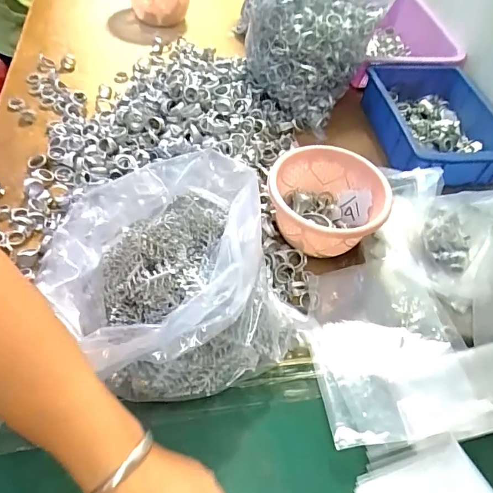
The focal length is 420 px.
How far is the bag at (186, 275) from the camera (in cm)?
39.7
